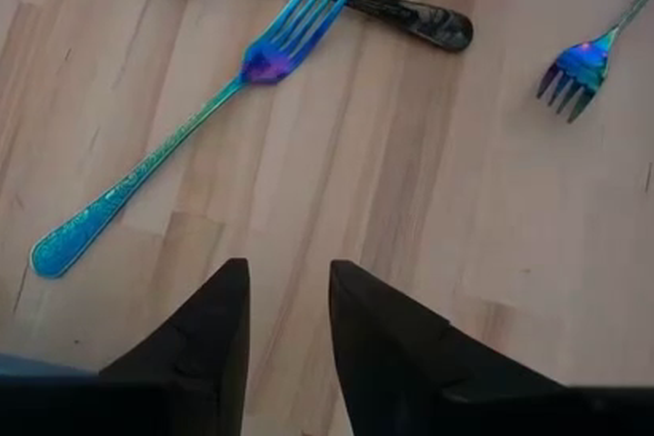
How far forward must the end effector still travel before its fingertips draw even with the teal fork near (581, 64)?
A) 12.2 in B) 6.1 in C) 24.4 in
B
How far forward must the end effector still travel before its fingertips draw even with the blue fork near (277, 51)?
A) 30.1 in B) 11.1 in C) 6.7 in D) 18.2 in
C
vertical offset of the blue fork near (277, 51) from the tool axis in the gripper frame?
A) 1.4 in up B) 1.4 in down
A
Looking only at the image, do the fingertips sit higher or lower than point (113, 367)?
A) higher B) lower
A
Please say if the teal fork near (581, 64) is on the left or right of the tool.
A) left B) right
B
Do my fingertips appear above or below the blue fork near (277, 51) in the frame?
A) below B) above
A
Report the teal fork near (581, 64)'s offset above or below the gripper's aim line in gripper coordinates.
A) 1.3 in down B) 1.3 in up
B
